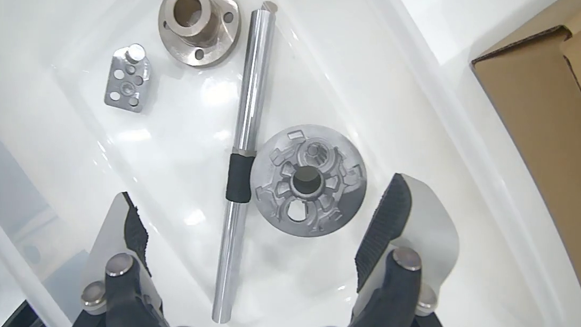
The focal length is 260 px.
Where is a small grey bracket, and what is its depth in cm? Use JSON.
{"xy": [130, 67], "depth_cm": 18.5}
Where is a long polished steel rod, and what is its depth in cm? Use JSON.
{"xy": [261, 32], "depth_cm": 16.2}
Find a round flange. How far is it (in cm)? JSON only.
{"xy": [199, 18], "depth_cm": 15.4}
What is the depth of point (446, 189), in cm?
17.6
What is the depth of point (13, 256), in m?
0.237
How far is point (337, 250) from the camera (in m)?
0.193
